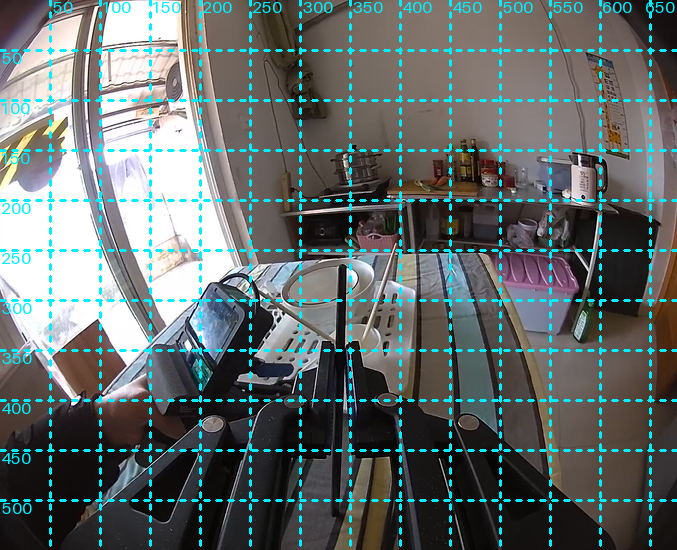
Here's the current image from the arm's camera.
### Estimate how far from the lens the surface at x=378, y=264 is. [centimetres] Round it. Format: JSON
{"answer_cm": 59}

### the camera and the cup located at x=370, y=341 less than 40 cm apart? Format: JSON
{"answer": true}

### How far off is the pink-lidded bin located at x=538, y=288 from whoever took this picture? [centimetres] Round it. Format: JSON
{"answer_cm": 95}

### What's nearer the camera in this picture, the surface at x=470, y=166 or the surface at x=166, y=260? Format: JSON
{"answer": "surface at x=470, y=166"}

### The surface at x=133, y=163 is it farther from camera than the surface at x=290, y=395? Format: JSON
{"answer": true}

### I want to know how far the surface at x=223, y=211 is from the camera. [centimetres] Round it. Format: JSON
{"answer_cm": 122}

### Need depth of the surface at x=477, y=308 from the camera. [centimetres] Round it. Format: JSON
{"answer_cm": 39}

